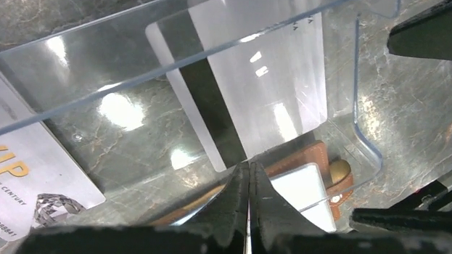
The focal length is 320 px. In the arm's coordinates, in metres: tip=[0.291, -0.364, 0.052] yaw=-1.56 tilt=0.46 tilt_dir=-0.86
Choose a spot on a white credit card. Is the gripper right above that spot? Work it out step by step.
White credit card: at (17, 184)
Where the gripper would land: (226, 128)
Offset right in the picture: about -0.106 m
Offset up in the picture: about -0.008 m
Picture right, in the arm's axes = (cos(yaw), sin(yaw)) = (cos(-1.56), sin(-1.56)) = (0.011, -1.000)
Picture up, in the arm's axes = (-sin(yaw), cos(yaw)) = (1.000, 0.011)
Move = offset right * picture right + offset up * picture up = -0.106 * (0.011, -1.000) + (-0.008) * (1.000, 0.011) = (-0.009, 0.106) m
New position = tip + move = (0.291, -0.364) + (-0.009, 0.106) = (0.282, -0.258) m
Distance to move = sqrt((-0.009)^2 + 0.106^2) = 0.106 m
Lined up (within 0.02 m)? 0.106 >= 0.02, so no
